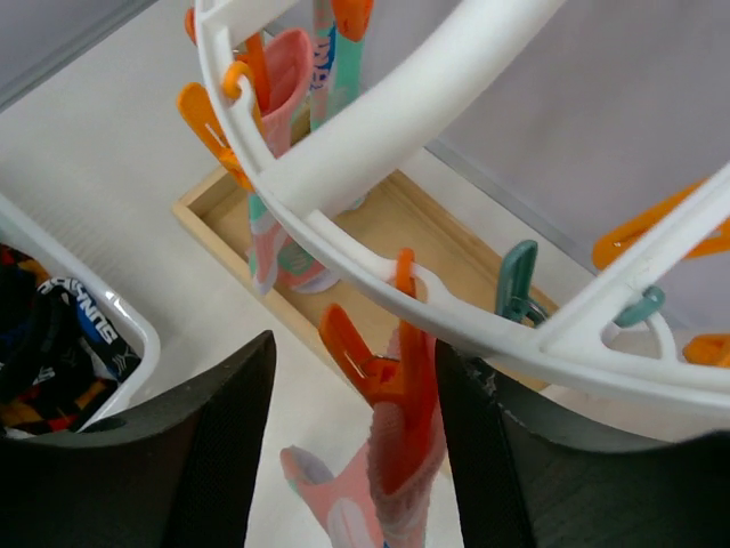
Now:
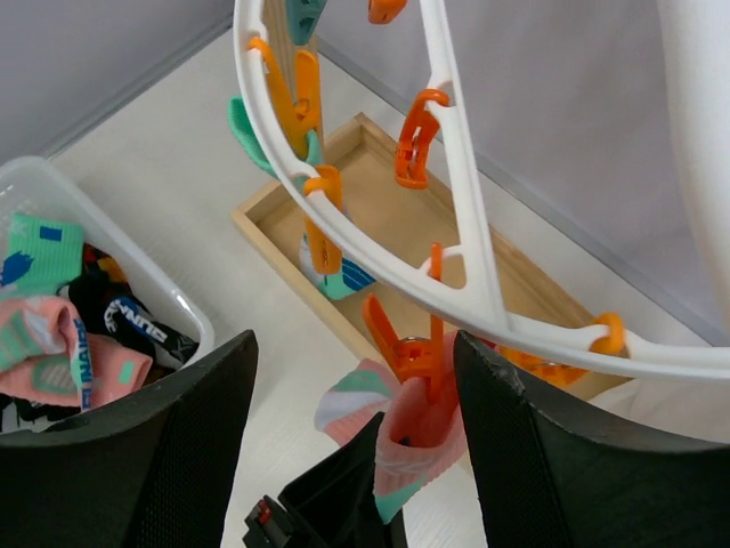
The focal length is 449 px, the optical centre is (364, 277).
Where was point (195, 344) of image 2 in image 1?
[138, 354]
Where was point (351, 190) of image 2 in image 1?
hidden
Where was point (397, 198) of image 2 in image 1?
hidden
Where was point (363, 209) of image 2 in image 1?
hidden
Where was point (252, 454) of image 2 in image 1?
hidden
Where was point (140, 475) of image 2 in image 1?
on the gripper
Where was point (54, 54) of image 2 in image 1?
out of view
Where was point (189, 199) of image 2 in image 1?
[123, 191]
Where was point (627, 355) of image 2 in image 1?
moved
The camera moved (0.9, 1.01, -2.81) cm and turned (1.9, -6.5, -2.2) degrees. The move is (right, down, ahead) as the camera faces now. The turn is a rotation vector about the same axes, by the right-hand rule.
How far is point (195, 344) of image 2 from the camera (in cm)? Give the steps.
In image 1: (138, 354)
Lens distortion: small
With the camera's turn undone = (138, 354) rotated by (-1.9, 6.5, 2.2) degrees = (195, 358)
Disparity in y = 358 - 344 = 14 px
Pixels from centre = 358 - 277 = 81 px
Depth = (focal length · move down - pixels from centre · move ahead) / disparity = (449 · 1.01 - 81 · (-2.81)) / 14 = (453.49 - (-227.61)) / 14 = 681.1 / 14 = 48.6 cm
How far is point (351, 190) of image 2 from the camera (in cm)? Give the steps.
In image 1: hidden, so can't triangulate
Depth by eye ≈ 63.9 cm
